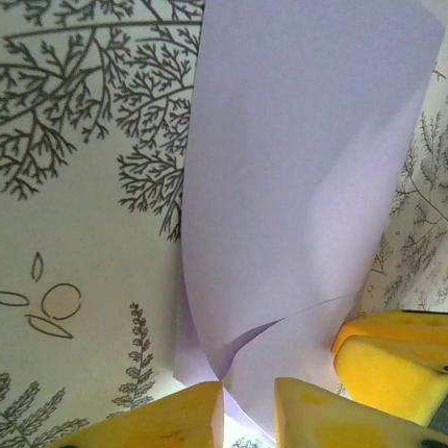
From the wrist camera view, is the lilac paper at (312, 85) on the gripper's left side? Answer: no
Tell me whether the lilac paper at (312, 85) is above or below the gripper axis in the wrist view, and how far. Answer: up: 2.5 inches
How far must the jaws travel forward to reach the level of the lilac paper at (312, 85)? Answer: 1.8 inches
